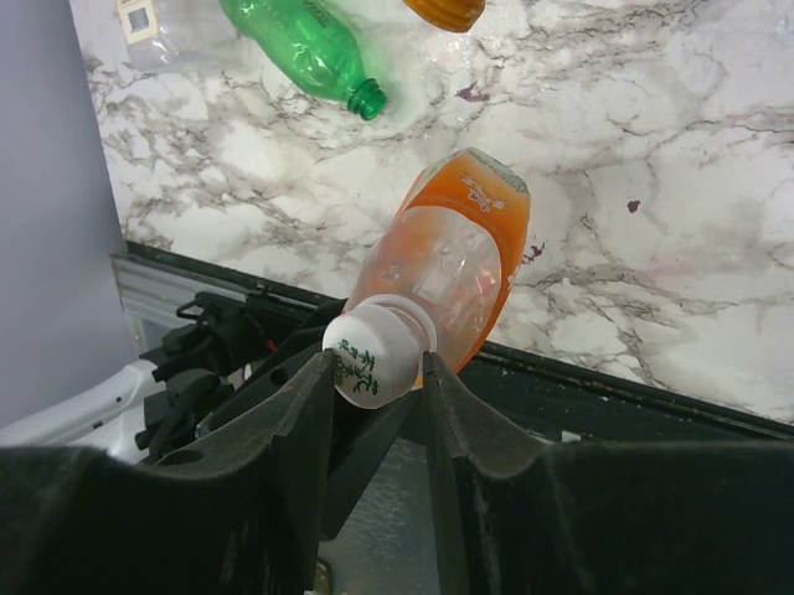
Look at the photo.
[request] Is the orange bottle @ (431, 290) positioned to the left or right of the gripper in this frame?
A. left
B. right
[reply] B
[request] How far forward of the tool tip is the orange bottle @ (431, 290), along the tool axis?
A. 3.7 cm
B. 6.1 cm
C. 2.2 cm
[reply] A
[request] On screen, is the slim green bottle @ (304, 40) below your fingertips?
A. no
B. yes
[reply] A
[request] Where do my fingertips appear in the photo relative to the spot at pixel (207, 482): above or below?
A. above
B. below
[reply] A
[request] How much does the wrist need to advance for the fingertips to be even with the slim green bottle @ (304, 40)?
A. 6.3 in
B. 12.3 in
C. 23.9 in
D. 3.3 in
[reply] B
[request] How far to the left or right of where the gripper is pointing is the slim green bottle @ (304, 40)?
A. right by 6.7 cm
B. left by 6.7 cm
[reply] B
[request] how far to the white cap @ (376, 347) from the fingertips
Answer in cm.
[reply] 0.7 cm
